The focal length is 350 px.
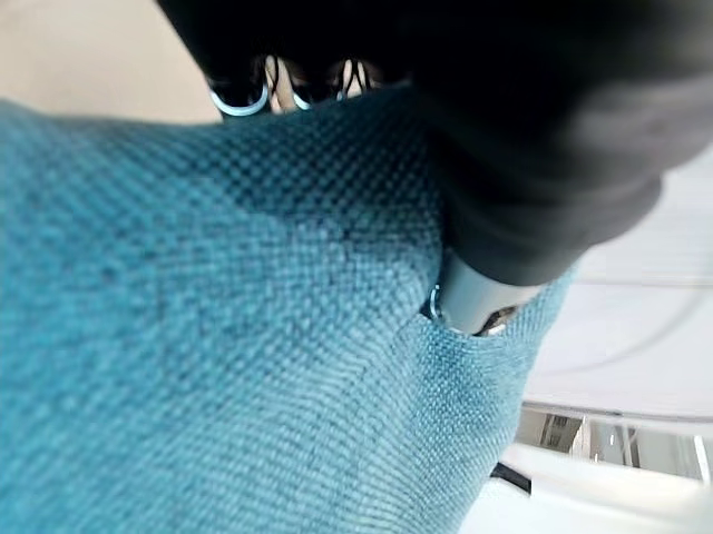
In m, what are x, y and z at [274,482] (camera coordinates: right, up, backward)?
(-0.021, -0.046, -0.083)

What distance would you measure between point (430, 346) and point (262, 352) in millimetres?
52

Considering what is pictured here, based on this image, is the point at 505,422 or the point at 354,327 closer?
the point at 354,327

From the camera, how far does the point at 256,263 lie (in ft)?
0.215

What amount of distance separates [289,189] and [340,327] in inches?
1.18

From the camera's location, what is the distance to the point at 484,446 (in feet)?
0.399

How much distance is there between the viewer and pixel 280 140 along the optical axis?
0.070m

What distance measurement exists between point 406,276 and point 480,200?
0.023 meters

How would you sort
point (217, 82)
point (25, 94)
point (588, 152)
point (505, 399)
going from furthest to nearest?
point (25, 94), point (505, 399), point (217, 82), point (588, 152)

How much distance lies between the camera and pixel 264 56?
0.084m

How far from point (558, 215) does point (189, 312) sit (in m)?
0.066

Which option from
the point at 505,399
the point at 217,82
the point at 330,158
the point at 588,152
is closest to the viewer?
the point at 588,152

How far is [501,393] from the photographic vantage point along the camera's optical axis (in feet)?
0.397

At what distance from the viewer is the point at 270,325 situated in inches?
2.67

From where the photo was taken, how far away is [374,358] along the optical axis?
0.292ft

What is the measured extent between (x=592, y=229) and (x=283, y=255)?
0.057 m

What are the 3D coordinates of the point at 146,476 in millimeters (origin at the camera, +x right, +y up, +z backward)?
(-40, -35, -65)

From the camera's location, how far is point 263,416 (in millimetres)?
75

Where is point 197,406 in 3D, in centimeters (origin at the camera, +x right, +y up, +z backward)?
(-3.1, -2.3, -6.6)

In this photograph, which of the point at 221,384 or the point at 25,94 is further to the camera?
the point at 25,94

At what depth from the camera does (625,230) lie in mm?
67
